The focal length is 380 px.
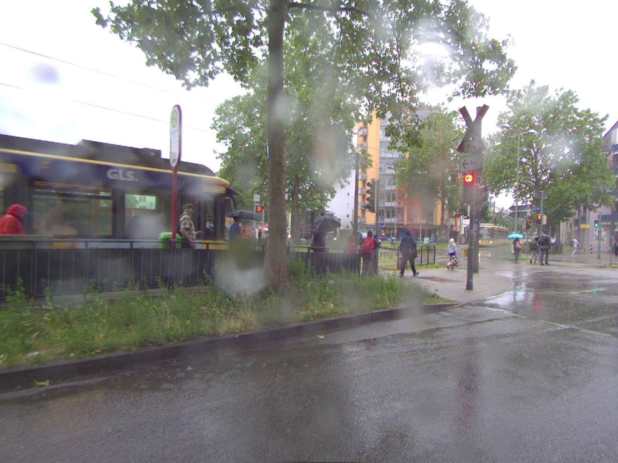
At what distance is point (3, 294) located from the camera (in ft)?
19.0

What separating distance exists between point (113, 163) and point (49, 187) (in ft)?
4.57

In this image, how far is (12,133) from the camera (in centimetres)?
817

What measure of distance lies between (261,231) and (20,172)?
5.27m

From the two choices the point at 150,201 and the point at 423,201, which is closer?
the point at 150,201

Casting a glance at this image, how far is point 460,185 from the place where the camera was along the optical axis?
10.6m

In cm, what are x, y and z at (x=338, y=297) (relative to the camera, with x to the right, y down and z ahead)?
(58, 122, 734)

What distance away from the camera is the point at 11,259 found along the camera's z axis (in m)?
5.91

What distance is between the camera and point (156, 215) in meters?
11.4

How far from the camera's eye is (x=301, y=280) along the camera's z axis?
7.20 metres

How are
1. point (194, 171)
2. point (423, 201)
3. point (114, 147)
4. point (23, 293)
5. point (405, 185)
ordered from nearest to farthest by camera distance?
point (23, 293)
point (114, 147)
point (194, 171)
point (405, 185)
point (423, 201)

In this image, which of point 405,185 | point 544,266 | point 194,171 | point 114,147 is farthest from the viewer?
point 405,185

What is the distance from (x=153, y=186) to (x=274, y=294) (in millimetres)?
4932

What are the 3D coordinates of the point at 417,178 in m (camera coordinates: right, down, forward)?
(15.67, -7.37, 54.03)

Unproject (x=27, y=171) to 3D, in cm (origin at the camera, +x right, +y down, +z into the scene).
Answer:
(-580, -119, 810)

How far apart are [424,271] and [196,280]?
31.4 feet

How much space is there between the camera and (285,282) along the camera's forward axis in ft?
23.2

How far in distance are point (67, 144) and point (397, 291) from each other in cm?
799

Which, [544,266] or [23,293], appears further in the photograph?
[544,266]

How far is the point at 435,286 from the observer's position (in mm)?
10312

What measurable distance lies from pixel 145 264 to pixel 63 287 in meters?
1.31

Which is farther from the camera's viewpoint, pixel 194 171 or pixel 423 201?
pixel 423 201

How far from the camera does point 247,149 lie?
2640 centimetres
